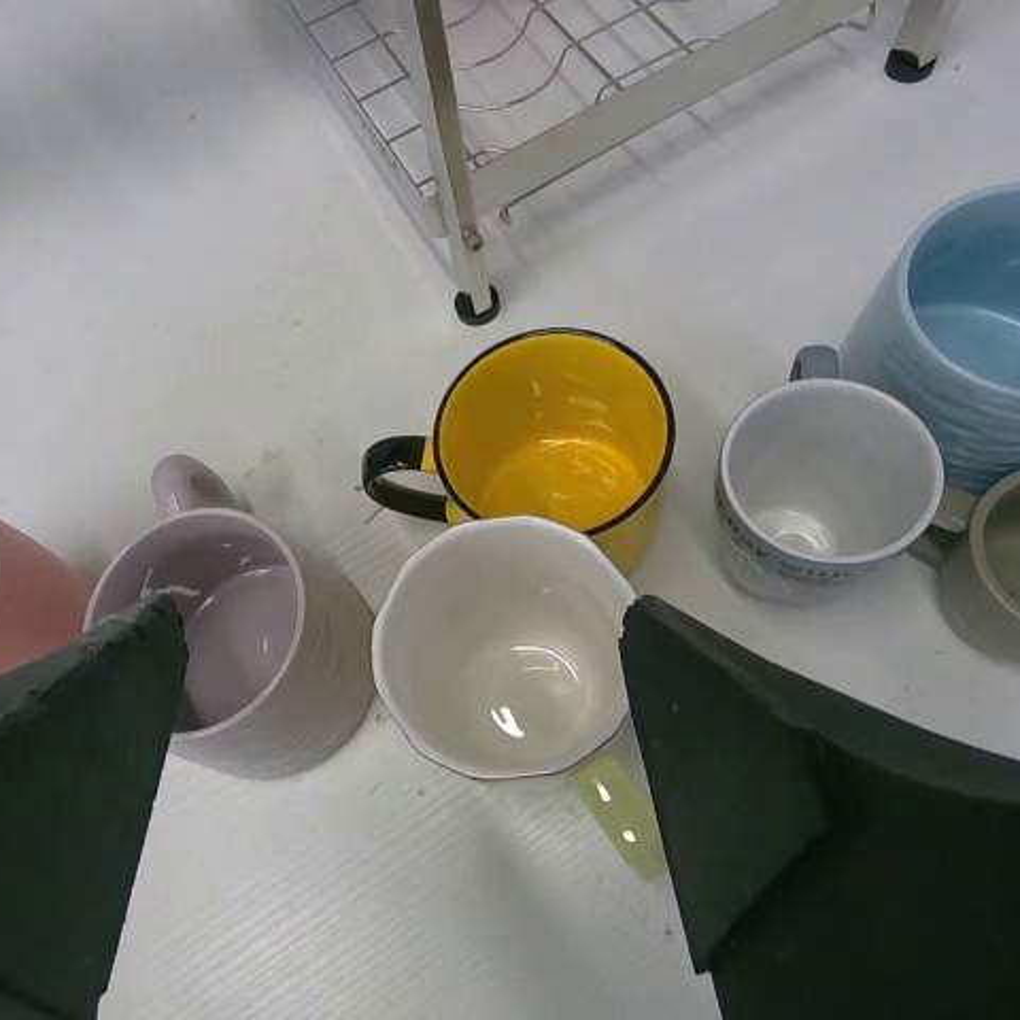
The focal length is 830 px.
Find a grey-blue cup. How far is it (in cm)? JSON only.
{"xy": [972, 330], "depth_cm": 35.5}
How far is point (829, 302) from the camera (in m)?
0.392
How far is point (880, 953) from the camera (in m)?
0.071
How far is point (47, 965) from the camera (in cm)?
9.4
